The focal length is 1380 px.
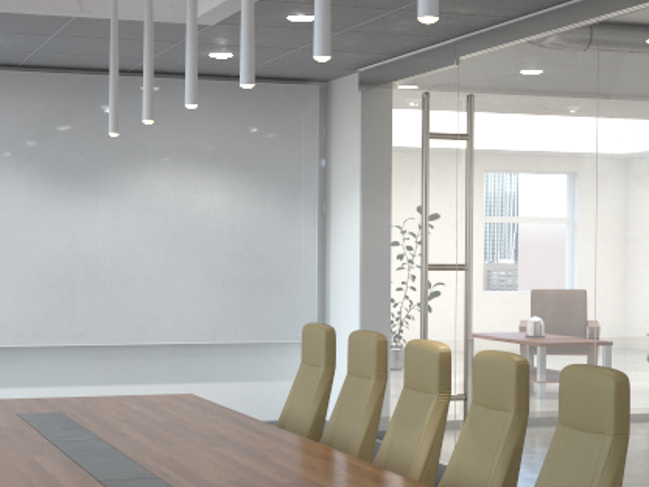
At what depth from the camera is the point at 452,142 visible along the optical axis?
10824 millimetres

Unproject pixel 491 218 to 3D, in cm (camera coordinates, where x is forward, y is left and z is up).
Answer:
(1020, -122, 18)

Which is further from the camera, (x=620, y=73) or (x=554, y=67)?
(x=554, y=67)

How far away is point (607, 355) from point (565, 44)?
2.10 metres

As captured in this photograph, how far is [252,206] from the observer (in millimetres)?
13072

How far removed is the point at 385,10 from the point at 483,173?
159 cm

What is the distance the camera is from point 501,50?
1007cm

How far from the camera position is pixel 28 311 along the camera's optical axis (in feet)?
40.4

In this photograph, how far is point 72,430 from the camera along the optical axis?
287 inches

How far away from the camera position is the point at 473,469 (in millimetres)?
6329

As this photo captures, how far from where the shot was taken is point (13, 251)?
12281 mm

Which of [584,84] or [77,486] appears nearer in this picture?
[77,486]

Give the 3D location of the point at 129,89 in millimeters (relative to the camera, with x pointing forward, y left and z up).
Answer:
(12655, 1789, 1413)

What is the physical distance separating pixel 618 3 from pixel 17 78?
5869 millimetres

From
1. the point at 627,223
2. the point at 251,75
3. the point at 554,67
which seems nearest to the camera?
the point at 251,75

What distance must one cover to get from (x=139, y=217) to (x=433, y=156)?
3.05 metres

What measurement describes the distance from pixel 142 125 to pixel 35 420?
5.44 m

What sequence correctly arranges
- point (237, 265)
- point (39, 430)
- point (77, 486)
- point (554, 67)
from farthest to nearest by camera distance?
point (237, 265), point (554, 67), point (39, 430), point (77, 486)

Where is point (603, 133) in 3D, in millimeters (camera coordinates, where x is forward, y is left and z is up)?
(8792, -1755, 695)

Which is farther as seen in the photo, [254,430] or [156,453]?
[254,430]

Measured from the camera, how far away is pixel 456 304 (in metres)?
10.7

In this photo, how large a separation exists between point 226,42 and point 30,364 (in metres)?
3.66

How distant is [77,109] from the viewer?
12484 millimetres
